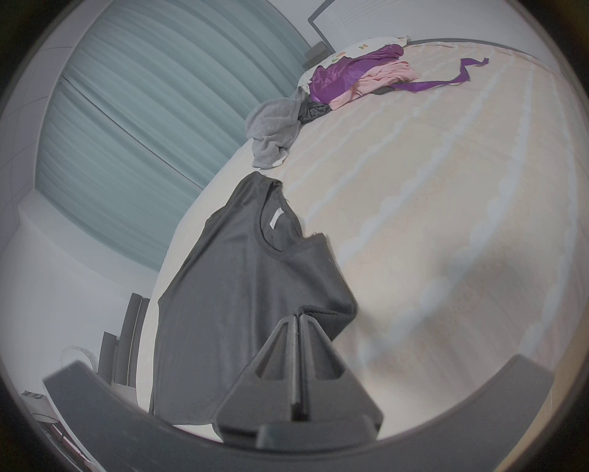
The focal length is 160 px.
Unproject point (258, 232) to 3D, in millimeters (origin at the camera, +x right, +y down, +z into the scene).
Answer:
(-55, -5, 241)

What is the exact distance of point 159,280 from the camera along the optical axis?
2.368 ft

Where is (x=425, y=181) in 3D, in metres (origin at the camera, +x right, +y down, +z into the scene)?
(0.124, -0.051, 0.120)

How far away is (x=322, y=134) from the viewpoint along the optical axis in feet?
0.980

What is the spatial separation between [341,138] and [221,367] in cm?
39.0

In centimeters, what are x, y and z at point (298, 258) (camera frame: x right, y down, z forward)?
(0.4, 2.3, 16.2)

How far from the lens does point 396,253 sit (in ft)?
0.372

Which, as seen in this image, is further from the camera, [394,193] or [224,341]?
[224,341]

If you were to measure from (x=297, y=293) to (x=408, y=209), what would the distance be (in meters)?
0.130

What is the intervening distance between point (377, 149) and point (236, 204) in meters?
0.292

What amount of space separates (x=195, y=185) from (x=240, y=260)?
1.610 m

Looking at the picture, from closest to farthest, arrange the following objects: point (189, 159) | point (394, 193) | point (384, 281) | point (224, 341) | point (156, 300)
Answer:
1. point (384, 281)
2. point (394, 193)
3. point (224, 341)
4. point (156, 300)
5. point (189, 159)

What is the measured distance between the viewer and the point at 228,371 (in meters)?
0.145

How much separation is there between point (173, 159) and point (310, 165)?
5.335 ft

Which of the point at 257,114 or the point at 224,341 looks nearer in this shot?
the point at 224,341

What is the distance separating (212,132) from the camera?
117.8 cm

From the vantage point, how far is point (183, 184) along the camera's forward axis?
1383 millimetres

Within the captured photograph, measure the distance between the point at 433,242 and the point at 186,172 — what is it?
180.4 cm

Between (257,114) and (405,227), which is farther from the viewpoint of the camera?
(257,114)

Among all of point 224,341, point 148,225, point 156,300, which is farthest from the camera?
point 148,225

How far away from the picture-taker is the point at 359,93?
284mm

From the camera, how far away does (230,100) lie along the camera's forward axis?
3.441 feet

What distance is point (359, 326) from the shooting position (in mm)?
105
